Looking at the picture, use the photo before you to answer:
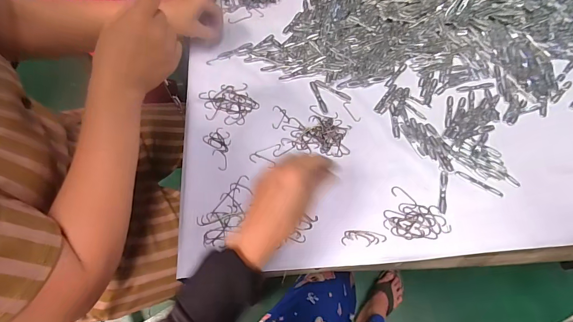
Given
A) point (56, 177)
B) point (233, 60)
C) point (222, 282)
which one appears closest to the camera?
point (222, 282)

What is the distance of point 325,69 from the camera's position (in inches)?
22.56

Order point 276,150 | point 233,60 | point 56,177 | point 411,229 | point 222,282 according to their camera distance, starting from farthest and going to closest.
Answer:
point 233,60 → point 276,150 → point 411,229 → point 56,177 → point 222,282

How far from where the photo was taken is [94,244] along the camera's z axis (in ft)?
1.000

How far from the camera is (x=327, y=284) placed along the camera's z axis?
1.950 feet

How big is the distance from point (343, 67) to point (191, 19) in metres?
0.266

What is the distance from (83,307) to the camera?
11.80 inches

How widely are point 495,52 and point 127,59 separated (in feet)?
2.024

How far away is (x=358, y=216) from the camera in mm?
461

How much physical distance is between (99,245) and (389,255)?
34.3cm

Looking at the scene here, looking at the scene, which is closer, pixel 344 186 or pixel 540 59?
pixel 344 186

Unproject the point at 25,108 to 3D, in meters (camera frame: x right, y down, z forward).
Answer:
(-0.282, -0.057, 0.355)

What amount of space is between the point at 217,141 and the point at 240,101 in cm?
8.4

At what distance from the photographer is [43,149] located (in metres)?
0.343

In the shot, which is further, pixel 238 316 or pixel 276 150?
pixel 276 150

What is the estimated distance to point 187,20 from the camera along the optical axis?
533mm

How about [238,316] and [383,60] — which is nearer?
[238,316]

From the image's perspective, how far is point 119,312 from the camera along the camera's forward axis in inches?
18.03

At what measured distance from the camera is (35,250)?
258mm

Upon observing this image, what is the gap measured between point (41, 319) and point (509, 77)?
0.721m

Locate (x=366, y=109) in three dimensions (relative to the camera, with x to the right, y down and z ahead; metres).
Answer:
(0.133, -0.086, 0.545)

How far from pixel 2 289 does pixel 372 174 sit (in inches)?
16.82

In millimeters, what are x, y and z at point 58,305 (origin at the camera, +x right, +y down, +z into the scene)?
(-191, 121, 276)
